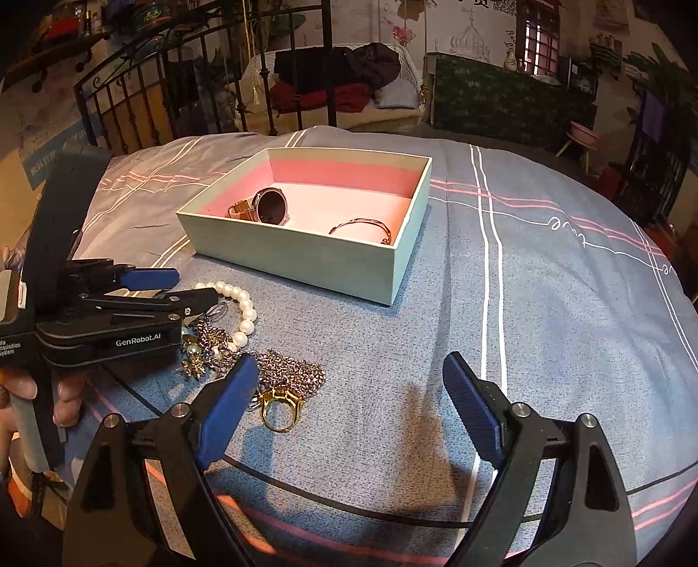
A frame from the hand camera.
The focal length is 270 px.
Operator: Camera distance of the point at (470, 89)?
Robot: about 1.689 meters
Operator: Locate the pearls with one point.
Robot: (244, 305)
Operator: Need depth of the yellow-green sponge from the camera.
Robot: can't see any yellow-green sponge
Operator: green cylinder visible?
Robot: no
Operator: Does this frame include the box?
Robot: yes
